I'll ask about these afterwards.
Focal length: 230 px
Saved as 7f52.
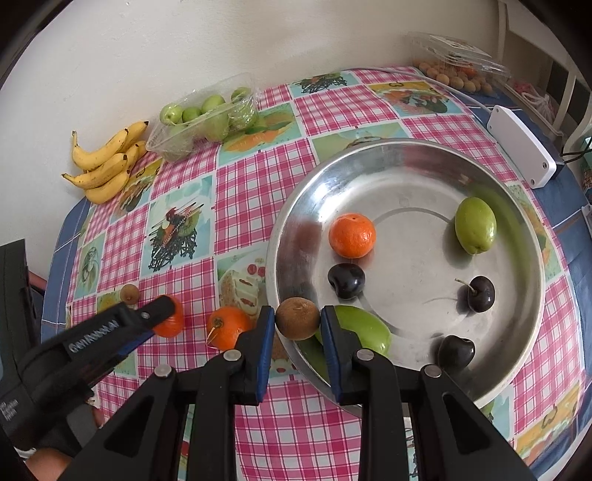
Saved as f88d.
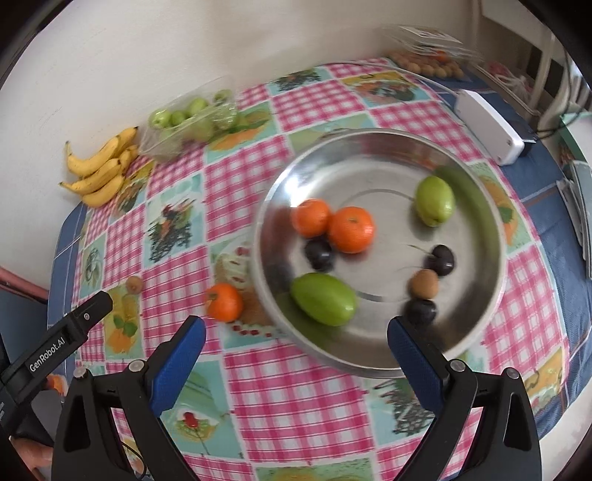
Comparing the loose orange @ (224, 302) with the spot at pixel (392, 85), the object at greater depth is the spot at pixel (392, 85).
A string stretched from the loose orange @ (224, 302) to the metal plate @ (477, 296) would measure 22.5 centimeters.
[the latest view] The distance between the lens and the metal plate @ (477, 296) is 14.8 centimeters.
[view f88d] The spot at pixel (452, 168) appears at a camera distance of 17.8 centimeters.
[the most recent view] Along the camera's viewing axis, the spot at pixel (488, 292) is 13.7 centimeters out.
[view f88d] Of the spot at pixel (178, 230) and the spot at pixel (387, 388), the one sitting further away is the spot at pixel (178, 230).
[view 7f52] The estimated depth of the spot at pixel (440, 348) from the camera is 12.7 centimeters.
